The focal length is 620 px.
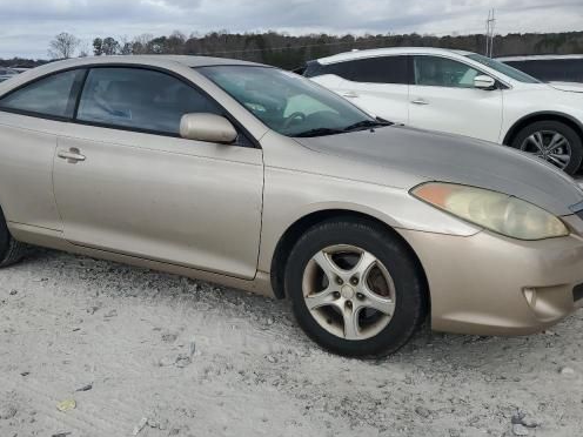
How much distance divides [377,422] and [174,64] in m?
2.32

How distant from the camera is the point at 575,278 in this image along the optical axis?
2901mm

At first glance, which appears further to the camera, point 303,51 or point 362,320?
point 303,51

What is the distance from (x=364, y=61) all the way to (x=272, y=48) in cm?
2608

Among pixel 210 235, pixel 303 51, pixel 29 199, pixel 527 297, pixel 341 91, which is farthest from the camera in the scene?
pixel 303 51

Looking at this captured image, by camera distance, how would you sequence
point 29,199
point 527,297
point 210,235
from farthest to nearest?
point 29,199 > point 210,235 > point 527,297

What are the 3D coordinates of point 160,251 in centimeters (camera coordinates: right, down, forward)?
(-75, 19, 353)

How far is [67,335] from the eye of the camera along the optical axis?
3.39 m

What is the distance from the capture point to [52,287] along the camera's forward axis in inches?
161

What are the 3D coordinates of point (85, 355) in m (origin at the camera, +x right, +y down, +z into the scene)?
(-1.05, 0.70, 3.16)

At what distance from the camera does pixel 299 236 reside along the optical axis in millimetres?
3206

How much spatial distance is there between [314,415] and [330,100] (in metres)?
2.24

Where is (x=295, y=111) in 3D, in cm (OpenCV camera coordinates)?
(2, -64, 370)

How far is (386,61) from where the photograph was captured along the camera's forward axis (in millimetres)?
8525

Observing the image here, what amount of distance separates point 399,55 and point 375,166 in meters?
5.83

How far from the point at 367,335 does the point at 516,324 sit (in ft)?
2.22

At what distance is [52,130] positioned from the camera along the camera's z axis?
388cm

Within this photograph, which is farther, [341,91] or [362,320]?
[341,91]

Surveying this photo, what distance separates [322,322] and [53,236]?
1.90 metres

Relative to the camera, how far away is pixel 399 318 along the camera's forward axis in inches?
115

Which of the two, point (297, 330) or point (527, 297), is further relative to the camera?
point (297, 330)

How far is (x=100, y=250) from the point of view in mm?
3768

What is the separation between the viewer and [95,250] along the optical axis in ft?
12.4
